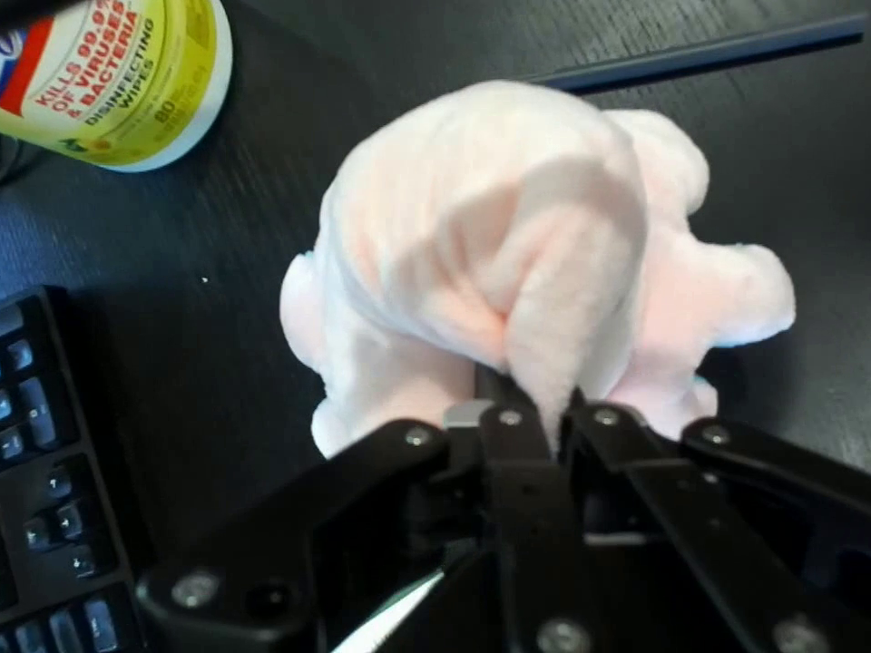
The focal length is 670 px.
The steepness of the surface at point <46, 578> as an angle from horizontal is 5°.
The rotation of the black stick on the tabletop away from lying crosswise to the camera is 5°.
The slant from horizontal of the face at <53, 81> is 88°.
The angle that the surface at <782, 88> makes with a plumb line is 90°.
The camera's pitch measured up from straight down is 14°.
